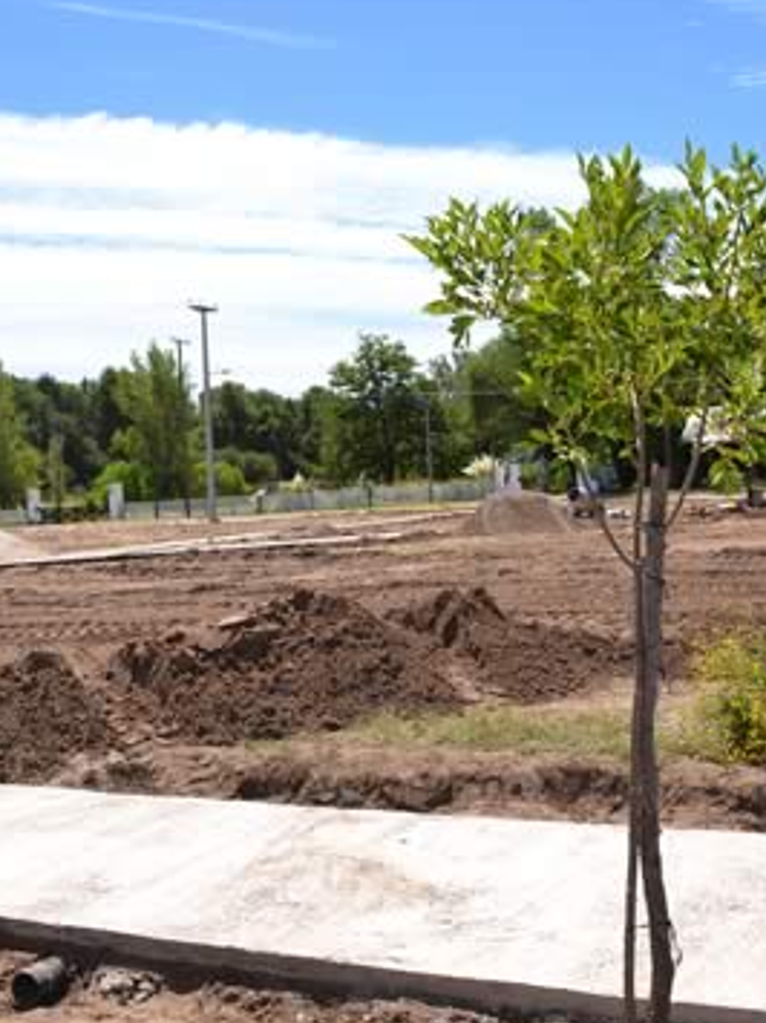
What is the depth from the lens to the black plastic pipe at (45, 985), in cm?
527.7
